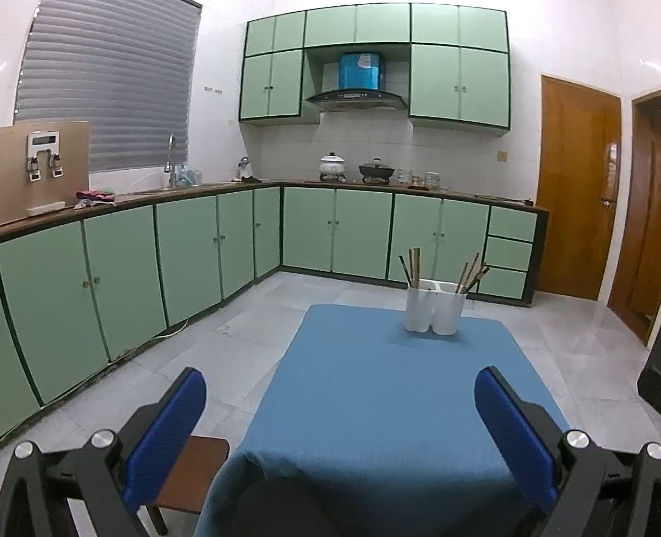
**Question:** What depth would a depth sensor at the camera report for point [144, 42]?
Options: 7.23 meters | 1.55 meters | 4.33 meters | 2.59 meters
**Answer:** 1.55 meters

**Question:** What's the depth of point [564, 237] in this frame?
Options: 10.93 meters | 5.16 meters | 23.18 meters | 2.43 meters
**Answer:** 2.43 meters

**Question:** i need the depth for point [442, 180]
Options: 12.88 meters | 2.71 meters | 5.91 meters | 28.07 meters
**Answer:** 2.71 meters

**Question:** Could you work out the distance between point [300, 211] and point [564, 237]?
Options: 2.40 meters | 3.98 meters
**Answer:** 2.40 meters

**Question:** Checking: how far is point [300, 211] from my camera right now?
Options: 2.68 meters | 4.21 meters | 6.63 meters
**Answer:** 2.68 meters

**Question:** What distance separates point [505, 199] from the camera?
Options: 4.01 meters | 2.31 meters | 1.33 meters | 0.77 meters
**Answer:** 2.31 meters

**Question:** Which one is farther, camera-wise: point [206, 124] or point [115, 332]?
Options: point [206, 124] | point [115, 332]
**Answer:** point [206, 124]

